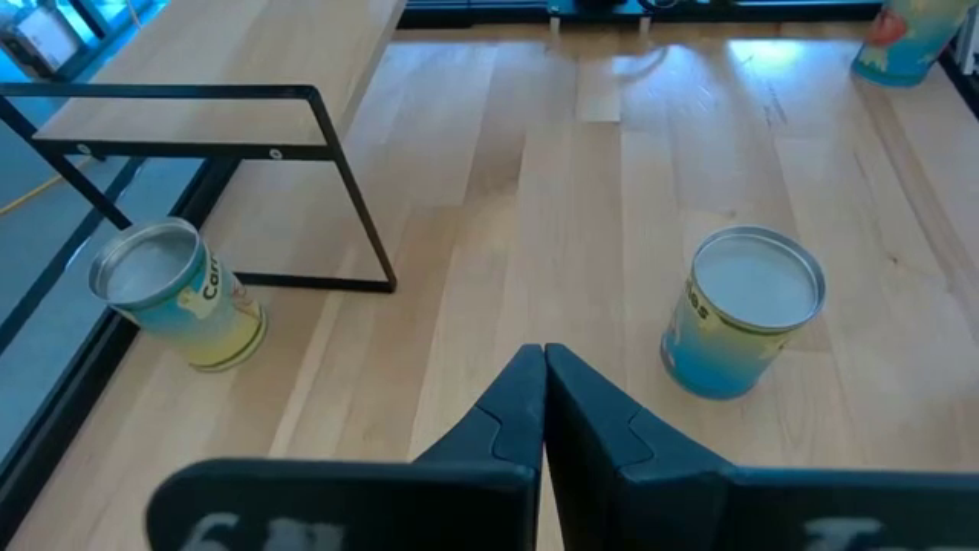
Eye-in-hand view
Of the yellowish can at [176, 291] and the blue can at [742, 312], which sits deeper in the scene?
=> yellowish can
The yellowish can at [176, 291] — how long is it? I need it in cm.
=> 11.8
Is the breadth of the yellowish can at [176, 291] smaller than 10 cm? Yes or no?
=> yes
